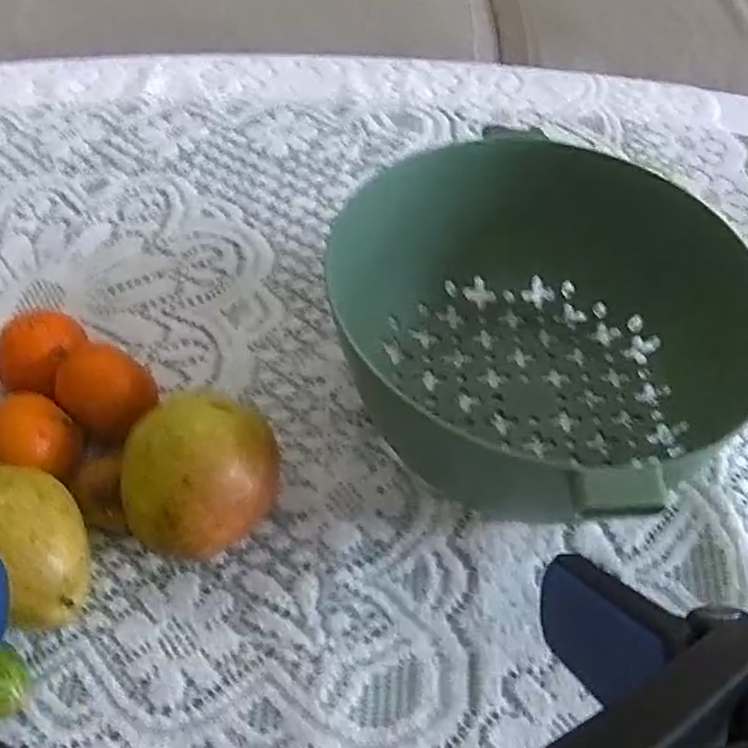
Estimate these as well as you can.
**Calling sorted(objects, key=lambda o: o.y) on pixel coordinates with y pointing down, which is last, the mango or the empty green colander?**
the mango

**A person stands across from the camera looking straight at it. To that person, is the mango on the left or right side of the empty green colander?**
right

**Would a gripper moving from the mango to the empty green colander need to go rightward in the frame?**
yes

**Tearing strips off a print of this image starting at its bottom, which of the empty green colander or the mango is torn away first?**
the mango

